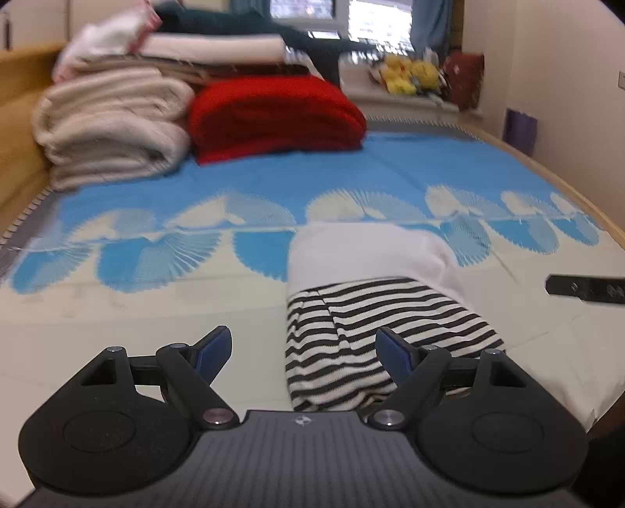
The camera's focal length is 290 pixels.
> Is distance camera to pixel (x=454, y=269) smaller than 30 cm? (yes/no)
No.
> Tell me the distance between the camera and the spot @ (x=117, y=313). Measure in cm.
38.7
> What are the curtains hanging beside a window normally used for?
They are normally used to block light and give privacy.
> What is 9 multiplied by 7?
It is 63
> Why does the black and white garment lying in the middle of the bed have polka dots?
It doesn't have polka dots; its black and white pattern is stripes.
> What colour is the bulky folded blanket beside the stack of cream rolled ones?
The folded blanket is red.
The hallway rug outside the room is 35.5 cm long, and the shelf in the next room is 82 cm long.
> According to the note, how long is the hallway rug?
35.5 cm
